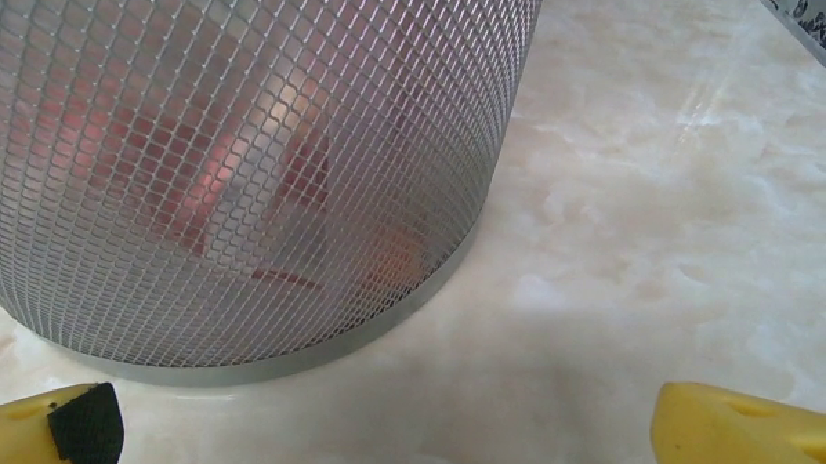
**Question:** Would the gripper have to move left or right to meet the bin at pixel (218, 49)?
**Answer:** Left, I think.

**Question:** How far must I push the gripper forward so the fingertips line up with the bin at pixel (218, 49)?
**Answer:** The bin at pixel (218, 49): 0.8 inches.

